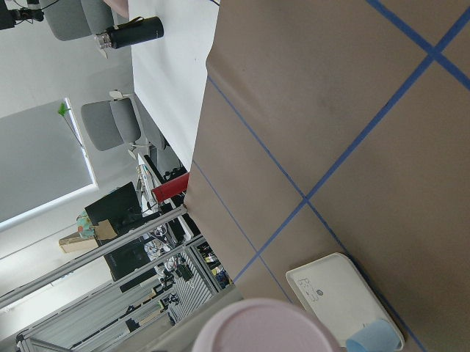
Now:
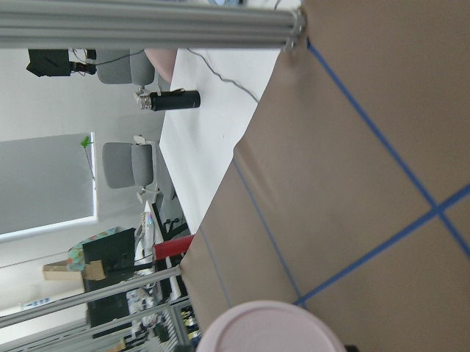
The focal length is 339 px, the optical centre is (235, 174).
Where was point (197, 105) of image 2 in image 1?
[161, 35]
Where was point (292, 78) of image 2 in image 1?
out of view
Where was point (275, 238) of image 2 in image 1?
[268, 146]
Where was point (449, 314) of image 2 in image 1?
[458, 165]
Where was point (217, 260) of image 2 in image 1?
[217, 188]
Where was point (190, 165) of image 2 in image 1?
[170, 101]
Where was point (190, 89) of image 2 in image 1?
[149, 16]
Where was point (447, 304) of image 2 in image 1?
[455, 155]
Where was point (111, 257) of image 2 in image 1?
[117, 214]
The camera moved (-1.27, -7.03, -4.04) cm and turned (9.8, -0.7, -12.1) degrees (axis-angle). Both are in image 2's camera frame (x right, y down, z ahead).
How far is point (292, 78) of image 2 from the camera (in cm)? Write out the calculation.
Same point in image 1: out of view, so can't triangulate
Depth by eye ≈ 66.2 cm
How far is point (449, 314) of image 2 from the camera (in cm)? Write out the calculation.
Same point in image 1: (458, 165)
Lens distortion: small
With the camera's turn undone = (458, 165) rotated by (-9.8, 0.7, 12.1) degrees = (460, 272)
Disparity in y = 272 - 314 = -42 px
Pixels from centre = 272 - 174 = 98 px
Depth = (focal length · move down - pixels from centre · move ahead) / disparity = (339 · (-7.03) - 98 · (-4.04)) / (-42) = (-2383.17 - (-395.92)) / (-42) = -1987.25 / (-42) = 47.3 cm
